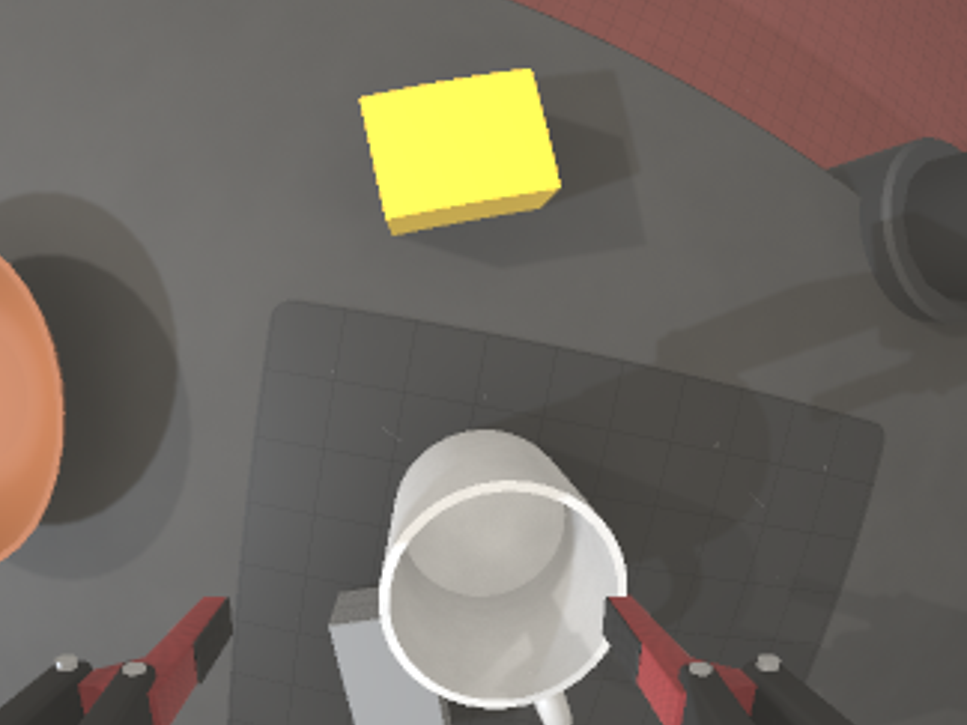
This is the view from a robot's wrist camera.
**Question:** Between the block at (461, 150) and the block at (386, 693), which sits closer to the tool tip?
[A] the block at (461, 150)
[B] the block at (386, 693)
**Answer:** [B] the block at (386, 693)

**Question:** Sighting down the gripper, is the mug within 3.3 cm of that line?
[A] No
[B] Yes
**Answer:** [A] No

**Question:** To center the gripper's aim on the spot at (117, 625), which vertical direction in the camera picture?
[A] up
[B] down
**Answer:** [B] down

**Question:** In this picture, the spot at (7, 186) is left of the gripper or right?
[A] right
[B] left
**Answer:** [B] left

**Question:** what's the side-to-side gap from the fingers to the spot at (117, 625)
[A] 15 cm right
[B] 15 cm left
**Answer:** [B] 15 cm left

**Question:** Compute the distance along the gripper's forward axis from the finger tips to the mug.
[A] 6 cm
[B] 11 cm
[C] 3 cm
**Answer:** [B] 11 cm

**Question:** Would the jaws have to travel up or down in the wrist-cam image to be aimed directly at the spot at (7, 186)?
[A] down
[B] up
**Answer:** [B] up

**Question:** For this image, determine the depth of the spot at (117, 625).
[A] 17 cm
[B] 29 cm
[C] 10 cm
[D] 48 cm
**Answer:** [B] 29 cm

